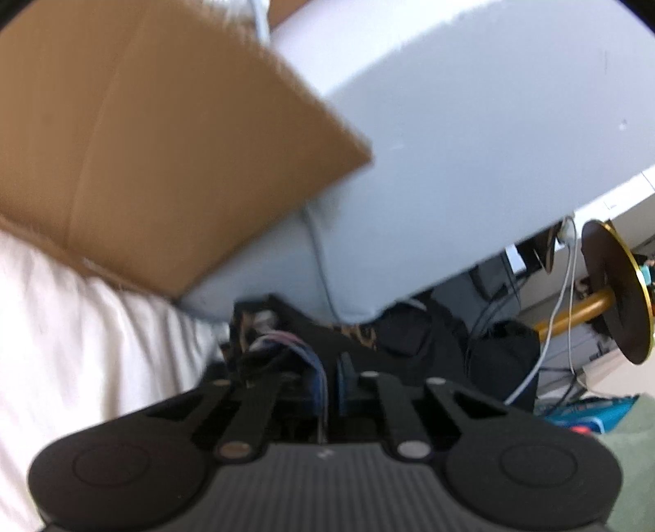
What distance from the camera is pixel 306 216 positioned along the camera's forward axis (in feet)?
0.70

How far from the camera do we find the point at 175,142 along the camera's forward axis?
0.12 metres

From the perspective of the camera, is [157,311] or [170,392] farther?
[157,311]

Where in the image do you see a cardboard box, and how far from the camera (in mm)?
[156, 135], 118 mm

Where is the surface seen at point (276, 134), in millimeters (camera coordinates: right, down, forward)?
(-22, -57, 122)

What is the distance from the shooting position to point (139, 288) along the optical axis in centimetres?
21.5

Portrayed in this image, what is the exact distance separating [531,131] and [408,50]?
0.11 meters

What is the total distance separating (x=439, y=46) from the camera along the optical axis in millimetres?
123

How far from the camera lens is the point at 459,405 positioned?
77mm

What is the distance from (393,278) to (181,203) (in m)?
0.21

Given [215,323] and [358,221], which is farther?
[215,323]

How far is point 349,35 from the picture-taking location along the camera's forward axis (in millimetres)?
159

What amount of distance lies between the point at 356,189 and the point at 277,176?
2.93 inches

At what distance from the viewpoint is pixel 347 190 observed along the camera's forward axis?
199 millimetres

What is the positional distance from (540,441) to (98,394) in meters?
0.22

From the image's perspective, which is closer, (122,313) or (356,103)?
(356,103)

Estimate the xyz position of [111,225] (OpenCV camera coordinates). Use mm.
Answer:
(-145, -30, 165)

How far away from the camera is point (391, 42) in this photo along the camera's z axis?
4.89 inches

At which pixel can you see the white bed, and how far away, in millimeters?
(82, 336), 149 millimeters
